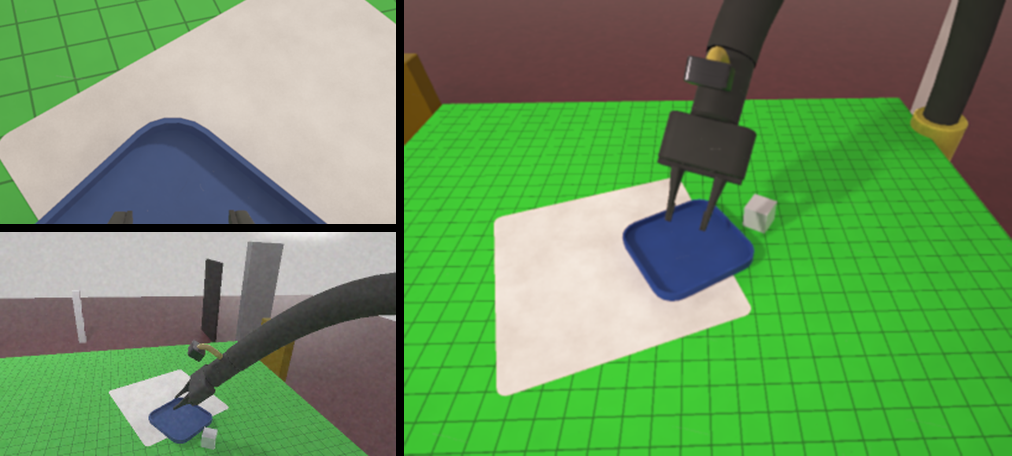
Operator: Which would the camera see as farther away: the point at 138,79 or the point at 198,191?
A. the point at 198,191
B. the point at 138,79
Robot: B.
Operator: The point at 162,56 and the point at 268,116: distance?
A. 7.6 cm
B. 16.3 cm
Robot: A.
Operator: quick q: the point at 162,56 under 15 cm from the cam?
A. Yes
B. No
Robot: B.
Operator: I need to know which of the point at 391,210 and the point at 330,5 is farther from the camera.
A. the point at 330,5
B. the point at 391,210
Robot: A.
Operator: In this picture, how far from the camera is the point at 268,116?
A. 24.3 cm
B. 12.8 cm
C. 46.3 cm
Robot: A.
